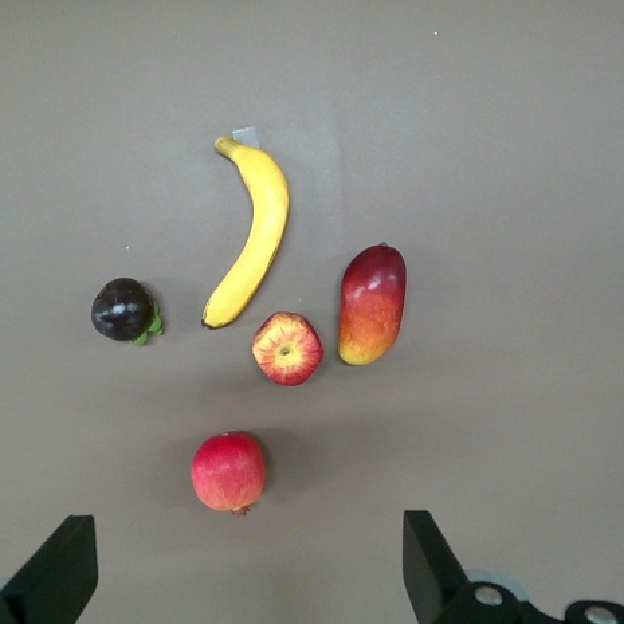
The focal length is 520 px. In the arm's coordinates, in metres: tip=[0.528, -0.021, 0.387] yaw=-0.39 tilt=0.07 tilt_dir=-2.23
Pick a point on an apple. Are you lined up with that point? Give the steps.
Apple: pixel (287, 349)
Where the gripper would land: (281, 338)
Gap right in the picture: about 0.005 m
Gap up in the picture: about -0.011 m
Picture right, in the arm's axes = (cos(yaw), sin(yaw)) = (cos(-0.39), sin(-0.39)) = (0.925, -0.380)
Picture up, in the arm's axes = (-sin(yaw), cos(yaw)) = (0.380, 0.925)
Move = gap right * picture right + gap up * picture up = 0.005 * (0.925, -0.380) + (-0.011) * (0.380, 0.925) = (0.000, -0.012) m
Goal = tip + move = (0.528, -0.021) + (0.000, -0.012) = (0.528, -0.033) m
Length of the move = sqrt(0.000^2 + (-0.012)^2) = 0.012 m
Lined up (within 0.02 m)? 0.012 < 0.02, so yes
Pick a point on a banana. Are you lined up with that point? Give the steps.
Banana: pixel (252, 235)
Where the gripper would land: (281, 338)
Gap right in the picture: about -0.026 m
Gap up in the picture: about 0.097 m
Picture right, in the arm's axes = (cos(yaw), sin(yaw)) = (cos(-0.39), sin(-0.39)) = (0.925, -0.380)
Picture up, in the arm's axes = (-sin(yaw), cos(yaw)) = (0.380, 0.925)
Move = gap right * picture right + gap up * picture up = -0.026 * (0.925, -0.380) + 0.097 * (0.380, 0.925) = (0.013, 0.100) m
Goal = tip + move = (0.528, -0.021) + (0.013, 0.100) = (0.541, 0.079) m
Length of the move = sqrt(0.013^2 + 0.100^2) = 0.101 m
Lined up (within 0.02 m)? 0.101 >= 0.02, so no
